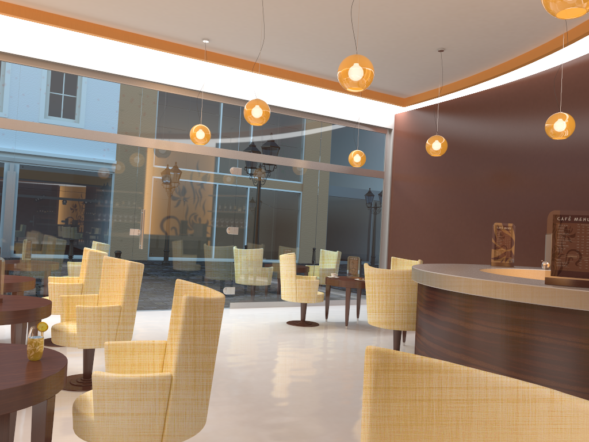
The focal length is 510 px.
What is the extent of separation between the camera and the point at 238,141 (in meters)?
8.57

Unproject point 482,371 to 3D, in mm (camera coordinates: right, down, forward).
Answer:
(475, 379, 1286)

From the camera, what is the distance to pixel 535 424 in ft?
3.79

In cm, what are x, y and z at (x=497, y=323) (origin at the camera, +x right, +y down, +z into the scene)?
(117, 59, 293)

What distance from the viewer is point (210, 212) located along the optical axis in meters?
8.33

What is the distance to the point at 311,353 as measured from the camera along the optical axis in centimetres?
564

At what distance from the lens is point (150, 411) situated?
7.11 feet

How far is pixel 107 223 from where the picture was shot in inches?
296

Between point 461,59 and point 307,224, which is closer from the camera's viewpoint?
point 461,59

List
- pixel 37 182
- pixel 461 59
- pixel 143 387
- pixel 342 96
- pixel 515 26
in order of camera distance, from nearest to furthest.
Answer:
pixel 143 387
pixel 515 26
pixel 37 182
pixel 461 59
pixel 342 96

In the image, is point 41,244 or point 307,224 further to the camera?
point 307,224

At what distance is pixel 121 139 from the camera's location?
7591mm

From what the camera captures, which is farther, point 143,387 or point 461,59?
point 461,59

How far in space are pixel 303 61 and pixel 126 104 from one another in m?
2.78

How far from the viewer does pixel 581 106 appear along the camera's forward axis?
6.55 meters

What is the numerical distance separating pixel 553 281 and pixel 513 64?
5.50 metres

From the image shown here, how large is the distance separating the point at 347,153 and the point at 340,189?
0.71m

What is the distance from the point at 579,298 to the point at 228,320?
18.1ft

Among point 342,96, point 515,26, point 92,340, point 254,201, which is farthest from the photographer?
point 342,96

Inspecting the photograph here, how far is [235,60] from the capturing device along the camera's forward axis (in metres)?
7.96

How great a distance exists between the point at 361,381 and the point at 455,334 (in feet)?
5.47

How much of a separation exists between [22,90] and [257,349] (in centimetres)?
476

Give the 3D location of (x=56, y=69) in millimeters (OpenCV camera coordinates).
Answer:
(-3329, -2113, 7139)
